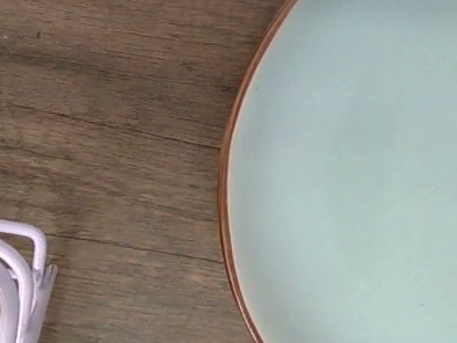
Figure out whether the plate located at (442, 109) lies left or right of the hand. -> Right
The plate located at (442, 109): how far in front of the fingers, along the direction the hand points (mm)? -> About 95mm
